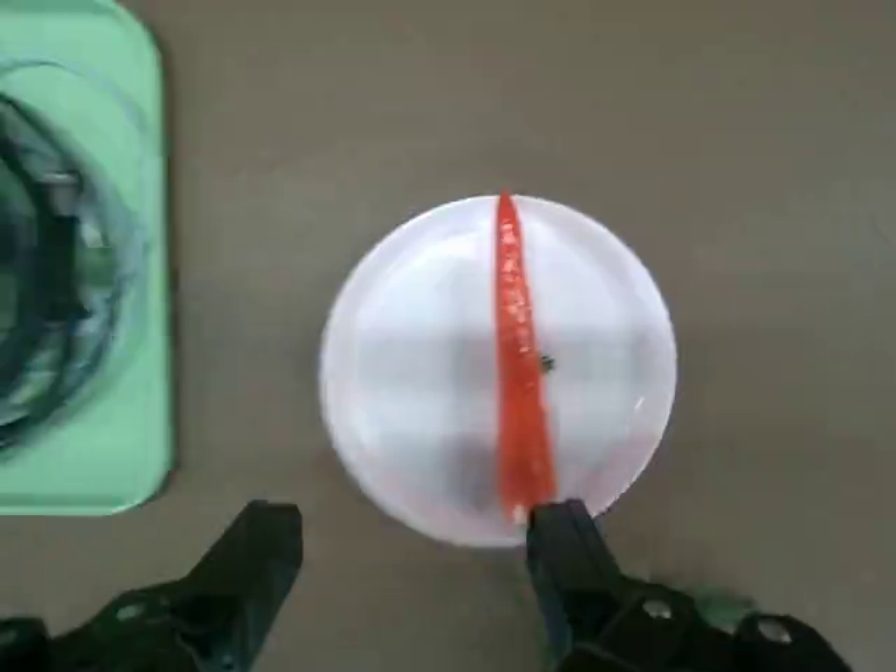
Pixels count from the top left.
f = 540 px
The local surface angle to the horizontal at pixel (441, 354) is 3 deg.
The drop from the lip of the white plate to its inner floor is 0.013 m.
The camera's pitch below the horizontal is 85 deg.
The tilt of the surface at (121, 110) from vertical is 90 deg.
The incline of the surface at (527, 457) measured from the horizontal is 12 deg.
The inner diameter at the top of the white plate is 0.172 m.
